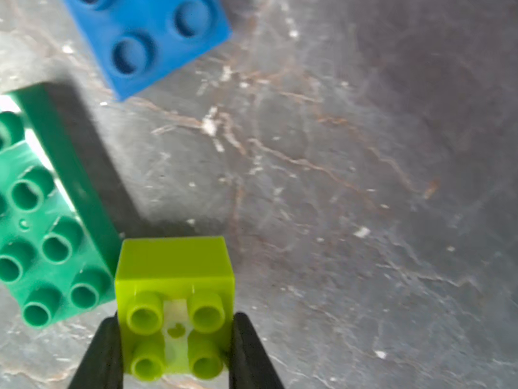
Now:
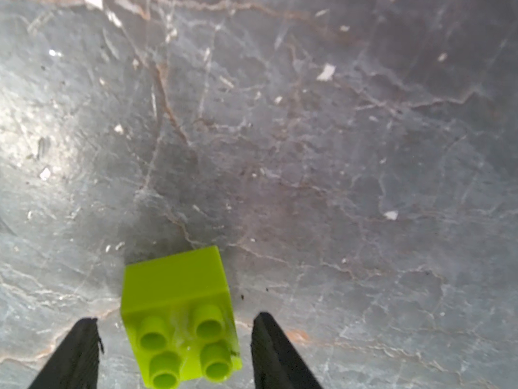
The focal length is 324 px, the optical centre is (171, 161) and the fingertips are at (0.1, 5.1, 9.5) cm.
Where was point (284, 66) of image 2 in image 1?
[331, 218]
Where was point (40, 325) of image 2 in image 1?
[62, 353]
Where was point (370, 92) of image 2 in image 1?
[390, 256]
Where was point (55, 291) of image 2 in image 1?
[87, 329]
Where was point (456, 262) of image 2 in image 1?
out of view
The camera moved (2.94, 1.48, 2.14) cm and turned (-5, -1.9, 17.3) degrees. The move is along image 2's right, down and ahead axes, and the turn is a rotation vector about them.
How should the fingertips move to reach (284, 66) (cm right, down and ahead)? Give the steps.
In image 1: (331, 218)
Lens distortion: small, but non-square pixels can throw off triangulation
Depth: about 8.8 cm
Right of the camera: about 3.0 cm
Down from the camera: about -2.4 cm
Offset = (right, down, depth) - fingertips = (3.0, -2.4, 8.8) - (0.1, 5.1, 9.5) = (2.9, -7.5, -0.7) cm
Is that point where the fingertips would close? no
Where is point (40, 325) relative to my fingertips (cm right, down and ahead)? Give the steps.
In image 1: (62, 353)
Lens distortion: small
With the camera's turn undone = (62, 353) rotated by (5, 1.9, -17.3) degrees = (133, 336)
Disparity in x = 133 - 40 = 93 px
Pixels from centre = 133 - 171 = -38 px
Depth = (focal length * move right - pixels from centre * move ahead) / disparity = (324 * 2.94 - (-38) * 2.14) / 93 = (952.56 - (-81.32)) / 93 = 1033.88 / 93 = 11.1 cm
Right of the camera: about -4.5 cm
Down from the camera: about 5.3 cm
Offset = (right, down, depth) - fingertips = (-4.5, 5.3, 11.1) - (0.1, 5.1, 9.5) = (-4.6, 0.2, 1.6) cm
Is that point where the fingertips would close? maybe
